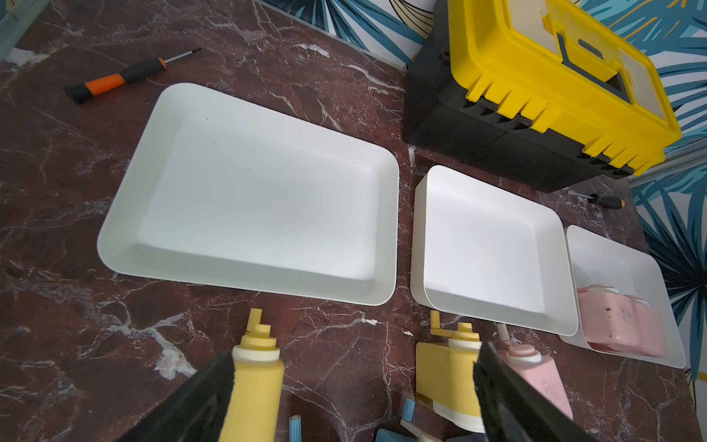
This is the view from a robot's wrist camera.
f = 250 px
### Needed: the hand-frame displacement taking the fingertips to the orange-and-black screwdriver at x=115, y=78.
Left by 25.2 cm, up by 9.6 cm, forward by 23.5 cm.

### the yellow sharpener at x=256, y=379 less than 7.3 cm from the end effector fingertips
No.

